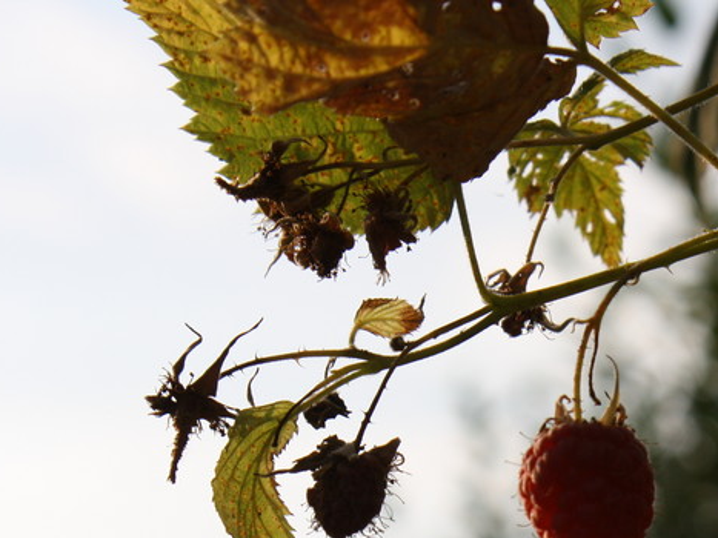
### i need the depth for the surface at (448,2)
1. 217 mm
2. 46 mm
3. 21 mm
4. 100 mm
1

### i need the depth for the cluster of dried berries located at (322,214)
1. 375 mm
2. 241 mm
2

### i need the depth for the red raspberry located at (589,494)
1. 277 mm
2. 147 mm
1

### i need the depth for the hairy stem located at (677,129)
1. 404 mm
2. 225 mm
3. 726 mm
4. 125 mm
2

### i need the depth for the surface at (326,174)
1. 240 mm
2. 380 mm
1

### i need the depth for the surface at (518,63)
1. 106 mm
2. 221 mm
2

